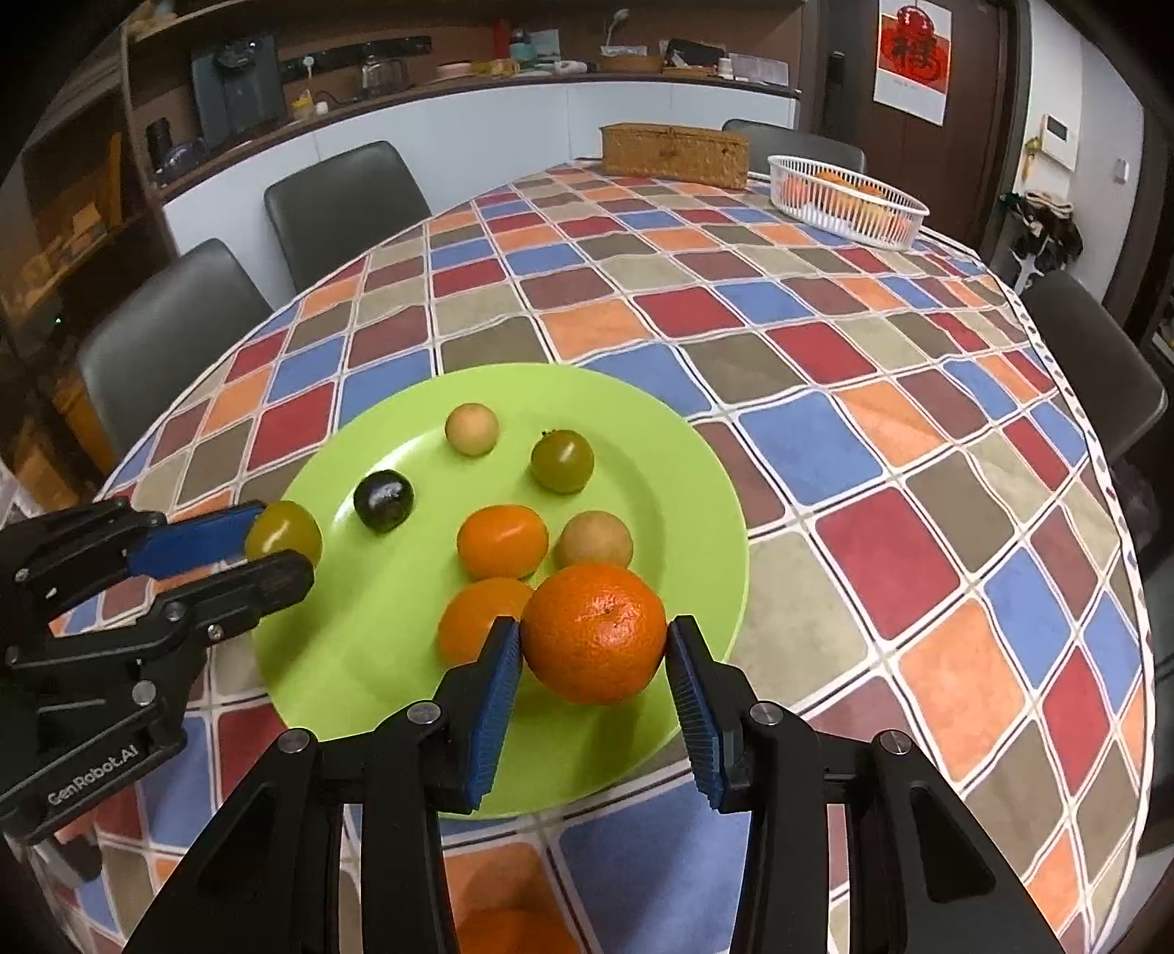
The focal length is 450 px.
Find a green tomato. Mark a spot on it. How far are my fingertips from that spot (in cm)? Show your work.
Where the fingertips would meet: at (597, 630), depth ≈ 12.9 cm
Green tomato: at (562, 459), depth ≈ 19.2 cm
Forward = object depth - fingertip depth = 19.2 - 12.9 = 6.3 cm
Right of the fingertips ≈ -1.5 cm
Down from the fingertips ≈ -5.6 cm
Straight-line distance = √(forward² + right² + down²) = √(6.3² + (-1.5)² + (-5.6)²) = 8.6 cm
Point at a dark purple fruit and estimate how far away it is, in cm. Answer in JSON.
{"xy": [384, 502], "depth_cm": 18.6}
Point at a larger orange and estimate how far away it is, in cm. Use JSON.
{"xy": [595, 632], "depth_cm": 10.8}
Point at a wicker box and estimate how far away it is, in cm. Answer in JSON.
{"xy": [673, 153], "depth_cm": 57.9}
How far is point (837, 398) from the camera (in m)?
0.252
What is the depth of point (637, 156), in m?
0.605
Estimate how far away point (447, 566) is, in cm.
18.7
